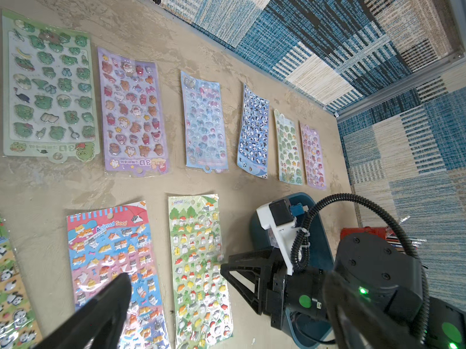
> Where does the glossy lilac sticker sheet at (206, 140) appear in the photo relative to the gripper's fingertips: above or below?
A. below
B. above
B
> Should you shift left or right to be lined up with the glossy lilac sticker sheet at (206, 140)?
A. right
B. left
B
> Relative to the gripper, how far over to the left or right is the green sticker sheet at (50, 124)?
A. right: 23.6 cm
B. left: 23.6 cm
B
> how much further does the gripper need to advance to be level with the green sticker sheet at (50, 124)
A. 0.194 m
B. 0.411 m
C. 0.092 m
A
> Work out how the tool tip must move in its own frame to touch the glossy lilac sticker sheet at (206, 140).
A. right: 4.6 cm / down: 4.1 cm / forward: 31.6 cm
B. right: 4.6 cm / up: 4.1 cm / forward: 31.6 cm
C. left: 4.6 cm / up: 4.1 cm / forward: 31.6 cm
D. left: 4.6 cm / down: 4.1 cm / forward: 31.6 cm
D
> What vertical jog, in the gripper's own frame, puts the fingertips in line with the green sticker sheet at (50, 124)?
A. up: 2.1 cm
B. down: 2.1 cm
A
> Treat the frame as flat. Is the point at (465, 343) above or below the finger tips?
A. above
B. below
B
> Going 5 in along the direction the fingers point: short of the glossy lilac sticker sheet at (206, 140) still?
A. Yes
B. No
A
